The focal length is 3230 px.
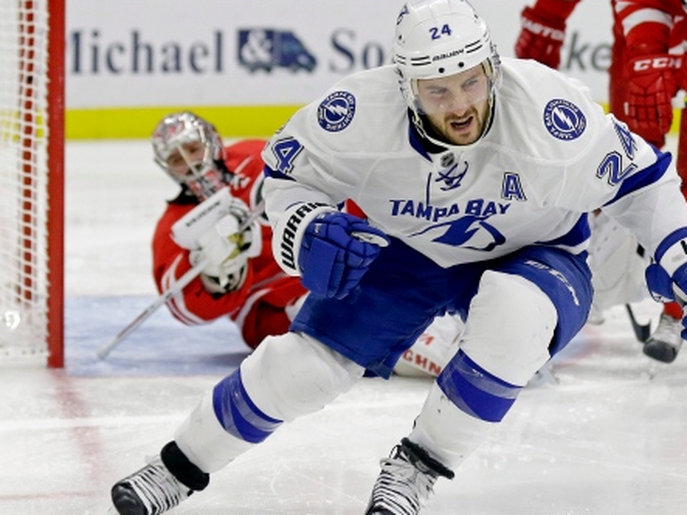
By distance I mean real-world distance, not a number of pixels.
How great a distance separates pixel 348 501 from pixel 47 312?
6.96 feet

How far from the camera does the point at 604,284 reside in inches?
314

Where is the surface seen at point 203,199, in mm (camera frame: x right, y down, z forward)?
(-334, -139, 7735)

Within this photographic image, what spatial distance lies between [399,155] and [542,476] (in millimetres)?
1096

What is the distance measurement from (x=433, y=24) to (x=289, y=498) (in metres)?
1.09

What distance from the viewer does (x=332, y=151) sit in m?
5.09

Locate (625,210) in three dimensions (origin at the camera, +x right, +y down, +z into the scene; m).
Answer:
(0.47, -0.08, 5.40)

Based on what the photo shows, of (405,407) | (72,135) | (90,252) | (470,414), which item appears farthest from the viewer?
(72,135)

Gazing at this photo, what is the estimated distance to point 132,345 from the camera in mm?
8220

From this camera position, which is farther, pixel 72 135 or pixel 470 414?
pixel 72 135

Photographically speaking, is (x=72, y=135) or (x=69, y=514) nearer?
(x=69, y=514)

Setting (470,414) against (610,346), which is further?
(610,346)

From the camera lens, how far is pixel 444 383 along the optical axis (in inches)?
196

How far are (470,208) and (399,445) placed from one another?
41cm

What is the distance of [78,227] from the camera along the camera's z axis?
37.7 ft

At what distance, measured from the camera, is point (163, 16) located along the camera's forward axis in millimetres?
15009

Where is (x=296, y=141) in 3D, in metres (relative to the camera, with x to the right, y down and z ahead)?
(-0.07, -0.19, 5.20)

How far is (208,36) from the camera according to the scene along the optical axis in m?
15.3

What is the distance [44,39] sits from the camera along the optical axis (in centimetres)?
741

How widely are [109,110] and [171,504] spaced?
33.3 feet

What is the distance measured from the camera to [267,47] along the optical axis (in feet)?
50.5

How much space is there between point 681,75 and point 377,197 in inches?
103

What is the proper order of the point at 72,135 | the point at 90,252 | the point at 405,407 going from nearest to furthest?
the point at 405,407 < the point at 90,252 < the point at 72,135
